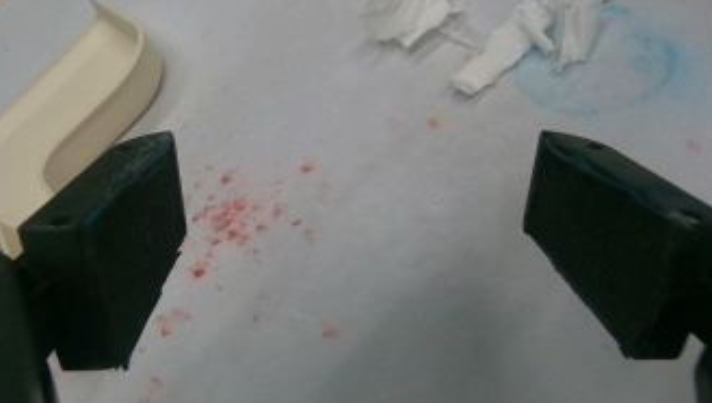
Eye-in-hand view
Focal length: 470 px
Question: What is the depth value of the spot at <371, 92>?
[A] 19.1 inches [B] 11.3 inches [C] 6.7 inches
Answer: [C] 6.7 inches

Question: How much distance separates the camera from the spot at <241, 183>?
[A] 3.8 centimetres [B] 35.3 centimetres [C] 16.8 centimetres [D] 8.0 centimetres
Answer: [C] 16.8 centimetres

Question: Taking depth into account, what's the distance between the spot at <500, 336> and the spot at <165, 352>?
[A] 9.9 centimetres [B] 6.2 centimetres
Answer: [A] 9.9 centimetres

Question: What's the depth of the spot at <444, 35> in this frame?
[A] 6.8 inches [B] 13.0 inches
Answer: [A] 6.8 inches

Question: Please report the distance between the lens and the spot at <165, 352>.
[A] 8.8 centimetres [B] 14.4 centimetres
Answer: [B] 14.4 centimetres

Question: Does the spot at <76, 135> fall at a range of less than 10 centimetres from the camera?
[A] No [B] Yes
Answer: [A] No

